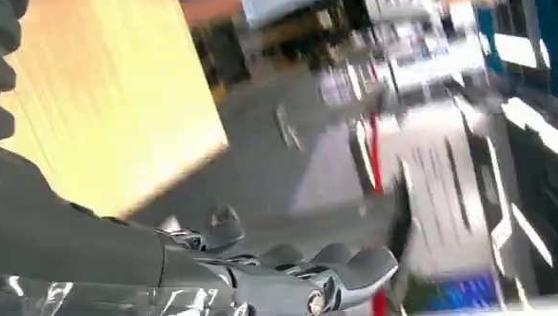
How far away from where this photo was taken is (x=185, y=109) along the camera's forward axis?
661mm

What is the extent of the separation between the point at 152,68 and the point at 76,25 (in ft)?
0.46

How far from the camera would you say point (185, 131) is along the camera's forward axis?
0.64 m

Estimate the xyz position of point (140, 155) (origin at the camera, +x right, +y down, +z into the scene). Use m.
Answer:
(-0.174, -0.003, 0.524)

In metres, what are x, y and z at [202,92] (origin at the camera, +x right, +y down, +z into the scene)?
(-0.134, -0.116, 0.730)

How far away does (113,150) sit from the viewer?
0.48 metres

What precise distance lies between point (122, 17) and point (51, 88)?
7.58 inches

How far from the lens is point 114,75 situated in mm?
517

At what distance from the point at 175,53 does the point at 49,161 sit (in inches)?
13.41

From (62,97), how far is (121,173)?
105 mm

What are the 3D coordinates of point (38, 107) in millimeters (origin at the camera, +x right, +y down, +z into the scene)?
(-228, -49, 395)

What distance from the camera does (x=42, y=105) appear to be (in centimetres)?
40.0

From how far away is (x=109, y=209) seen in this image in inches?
17.65

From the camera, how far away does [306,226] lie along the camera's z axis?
1.57 meters

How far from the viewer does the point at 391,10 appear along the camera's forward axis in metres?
1.84

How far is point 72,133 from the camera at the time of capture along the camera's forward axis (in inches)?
16.78
